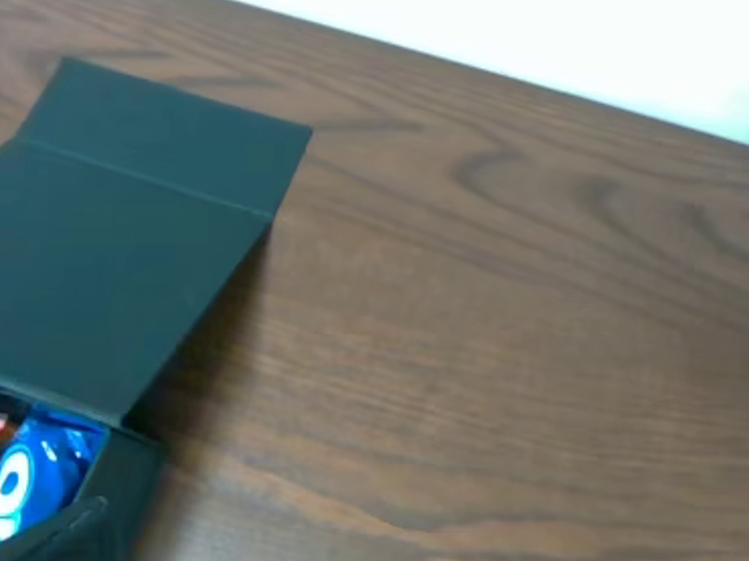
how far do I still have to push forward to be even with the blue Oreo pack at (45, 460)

18.8 cm

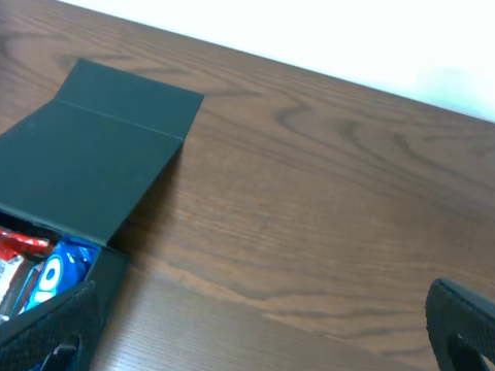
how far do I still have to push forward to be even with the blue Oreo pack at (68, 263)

18.9 cm

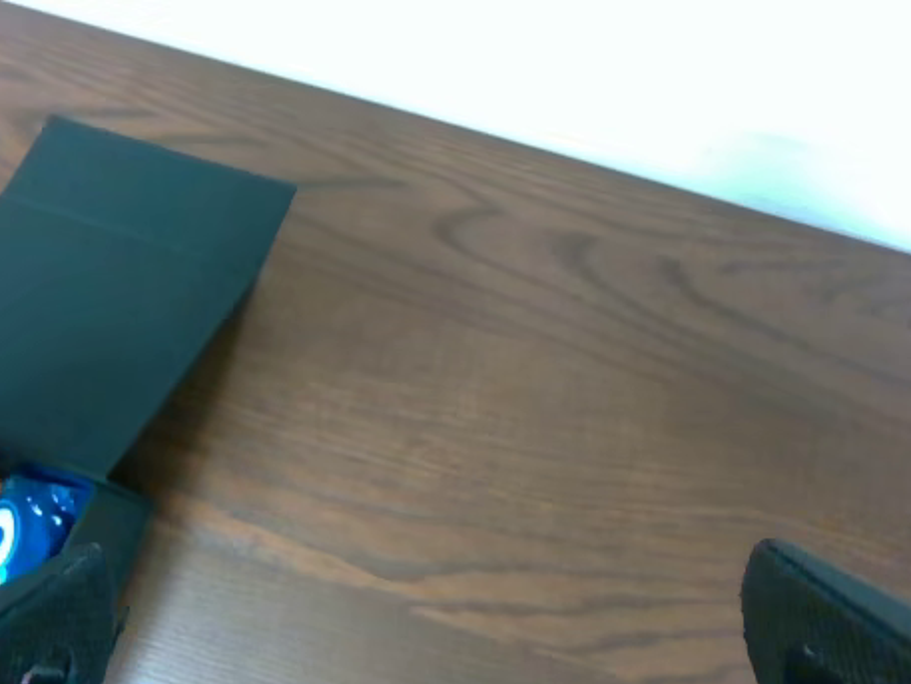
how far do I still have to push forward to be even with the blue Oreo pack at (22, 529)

17.9 cm

